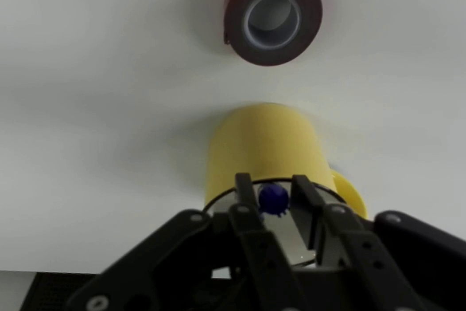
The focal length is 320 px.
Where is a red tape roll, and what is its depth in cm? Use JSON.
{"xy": [272, 24], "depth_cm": 20.1}
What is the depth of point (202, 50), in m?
0.215
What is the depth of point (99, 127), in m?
0.261
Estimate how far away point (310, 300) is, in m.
0.083
